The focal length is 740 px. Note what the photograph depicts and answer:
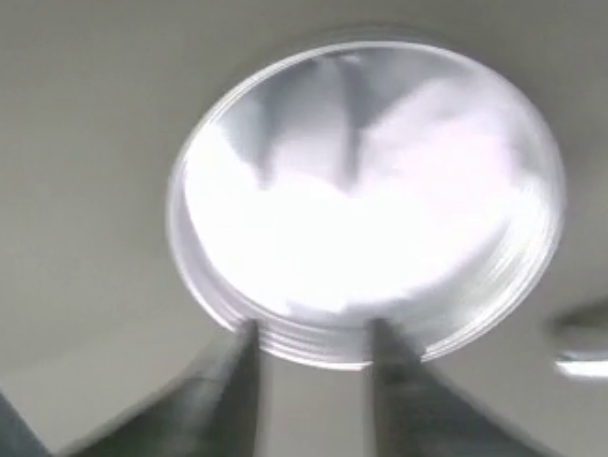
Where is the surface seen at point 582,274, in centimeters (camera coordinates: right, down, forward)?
(7.3, 1.2, 18.8)

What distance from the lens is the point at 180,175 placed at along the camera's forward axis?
167 millimetres

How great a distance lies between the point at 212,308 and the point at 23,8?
8.1 cm

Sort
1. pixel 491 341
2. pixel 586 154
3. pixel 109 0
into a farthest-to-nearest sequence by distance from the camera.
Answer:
pixel 491 341 → pixel 586 154 → pixel 109 0

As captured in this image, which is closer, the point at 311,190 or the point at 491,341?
the point at 311,190

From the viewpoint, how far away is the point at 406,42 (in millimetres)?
152

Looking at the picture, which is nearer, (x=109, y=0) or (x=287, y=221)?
(x=109, y=0)

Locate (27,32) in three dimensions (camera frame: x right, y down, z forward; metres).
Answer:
(-0.056, -0.039, 0.150)

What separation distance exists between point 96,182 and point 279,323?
0.059 m

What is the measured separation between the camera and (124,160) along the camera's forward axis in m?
0.166

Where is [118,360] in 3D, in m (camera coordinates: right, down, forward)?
(-0.050, 0.036, 0.200)

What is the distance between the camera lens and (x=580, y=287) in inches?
7.48

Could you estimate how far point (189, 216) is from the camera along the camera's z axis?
0.174 meters

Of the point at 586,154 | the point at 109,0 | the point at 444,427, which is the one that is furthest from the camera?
the point at 586,154

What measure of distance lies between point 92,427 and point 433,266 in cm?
11.0

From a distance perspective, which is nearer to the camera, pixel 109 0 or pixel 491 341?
pixel 109 0

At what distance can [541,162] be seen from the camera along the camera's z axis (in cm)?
16.8

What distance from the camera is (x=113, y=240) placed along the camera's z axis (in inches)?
7.00

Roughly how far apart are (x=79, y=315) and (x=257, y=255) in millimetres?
50

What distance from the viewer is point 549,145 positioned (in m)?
0.166

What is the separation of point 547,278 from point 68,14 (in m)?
0.130

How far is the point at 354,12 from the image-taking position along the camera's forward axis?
149 millimetres
